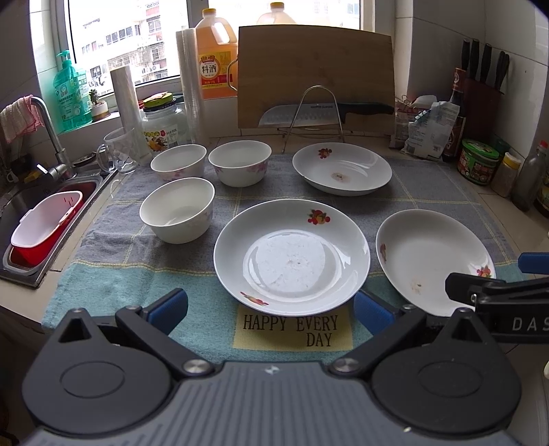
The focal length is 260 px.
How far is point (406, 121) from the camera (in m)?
0.519
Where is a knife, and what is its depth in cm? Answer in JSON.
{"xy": [311, 113], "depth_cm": 49.5}
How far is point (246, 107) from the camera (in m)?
0.504
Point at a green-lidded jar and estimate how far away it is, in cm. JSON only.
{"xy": [479, 158], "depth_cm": 41.1}
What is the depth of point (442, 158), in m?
0.521
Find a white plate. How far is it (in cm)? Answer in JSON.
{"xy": [284, 259], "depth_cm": 30.7}
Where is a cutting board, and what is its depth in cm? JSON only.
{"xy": [281, 59], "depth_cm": 46.0}
